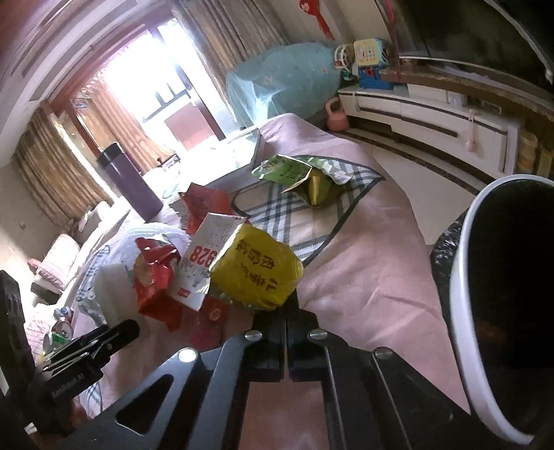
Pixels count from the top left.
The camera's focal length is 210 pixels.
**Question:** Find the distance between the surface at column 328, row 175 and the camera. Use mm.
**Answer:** 180 mm

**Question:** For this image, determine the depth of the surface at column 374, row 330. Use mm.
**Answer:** 107 mm

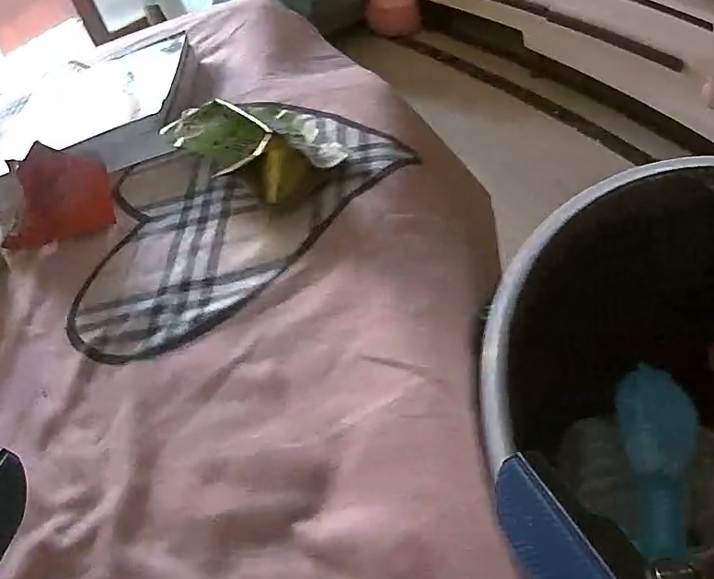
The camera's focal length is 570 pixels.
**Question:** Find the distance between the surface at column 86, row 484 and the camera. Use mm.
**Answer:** 188 mm

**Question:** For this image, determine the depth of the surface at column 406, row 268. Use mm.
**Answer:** 224 mm

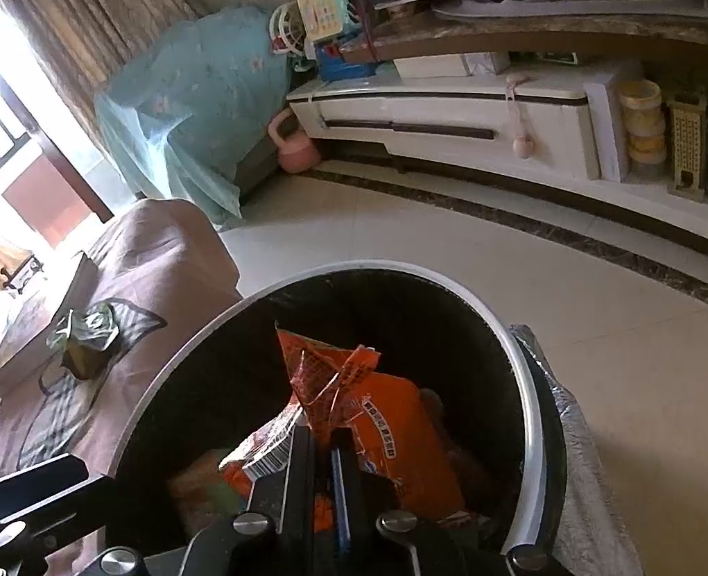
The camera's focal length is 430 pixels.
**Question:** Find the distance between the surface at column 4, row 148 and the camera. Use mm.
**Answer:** 2663 mm

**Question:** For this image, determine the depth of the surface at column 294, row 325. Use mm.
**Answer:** 228 mm

